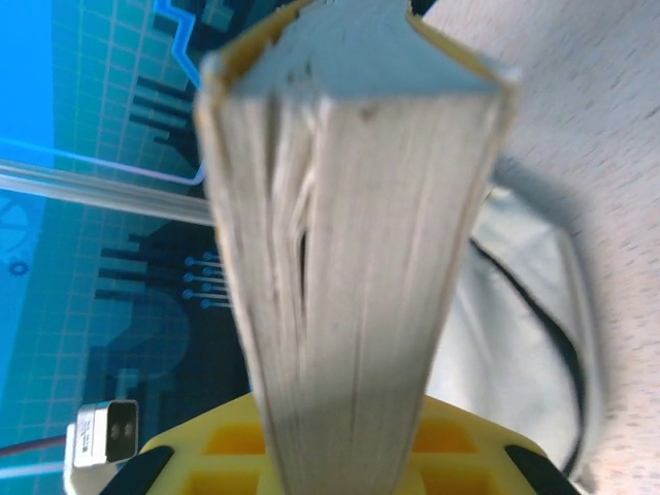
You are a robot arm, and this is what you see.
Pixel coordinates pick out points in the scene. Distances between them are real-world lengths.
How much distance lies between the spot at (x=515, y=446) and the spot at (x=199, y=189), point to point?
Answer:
around 34.7 inches
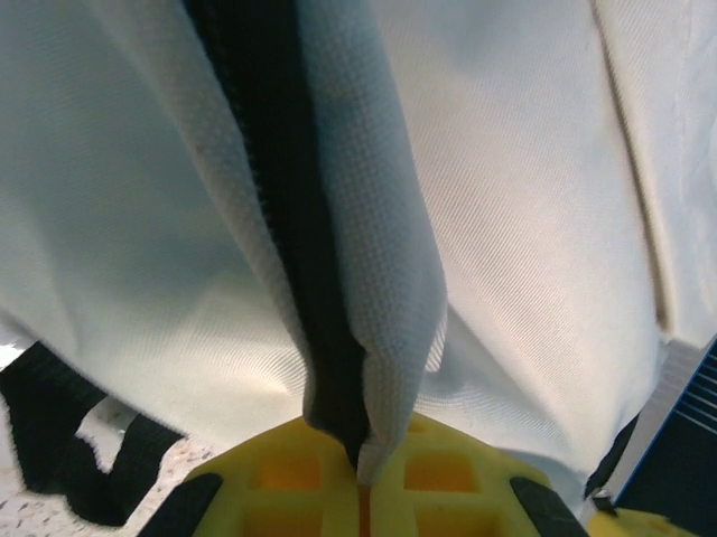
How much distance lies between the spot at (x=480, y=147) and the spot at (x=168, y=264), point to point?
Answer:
around 3.6 inches
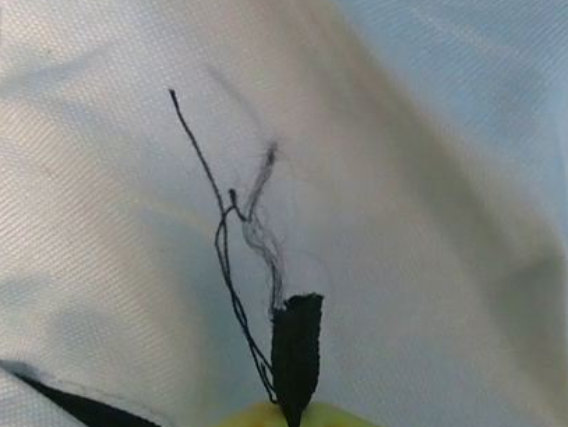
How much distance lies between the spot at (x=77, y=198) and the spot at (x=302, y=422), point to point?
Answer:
around 2.7 inches
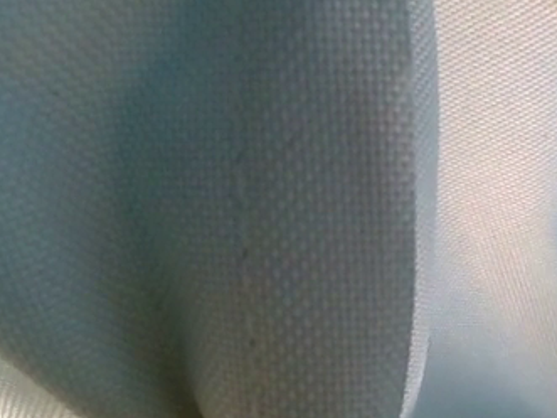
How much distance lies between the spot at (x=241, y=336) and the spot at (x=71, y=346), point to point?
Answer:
around 1.1 inches
